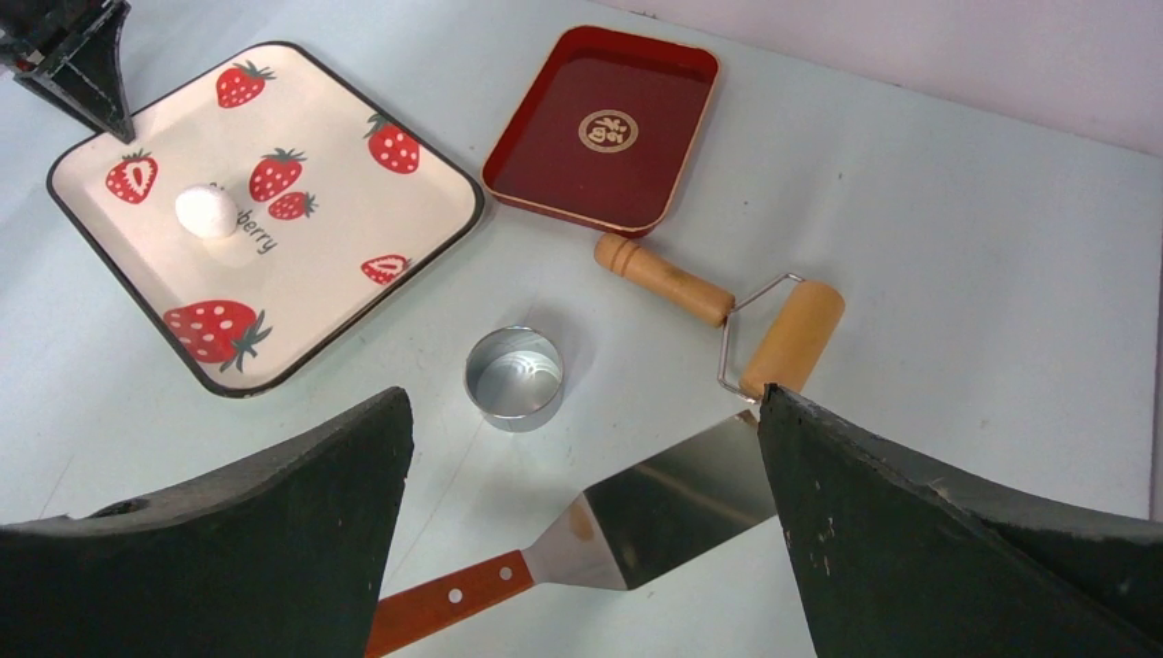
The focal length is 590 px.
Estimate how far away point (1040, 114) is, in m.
0.550
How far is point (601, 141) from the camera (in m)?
0.547
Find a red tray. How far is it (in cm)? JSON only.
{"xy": [591, 151], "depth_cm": 54.2}
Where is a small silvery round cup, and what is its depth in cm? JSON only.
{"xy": [514, 370], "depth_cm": 44.3}
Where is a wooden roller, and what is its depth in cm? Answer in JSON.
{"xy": [785, 357], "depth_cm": 40.5}
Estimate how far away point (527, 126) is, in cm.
56.0
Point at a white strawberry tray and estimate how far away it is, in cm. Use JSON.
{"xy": [357, 202], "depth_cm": 52.6}
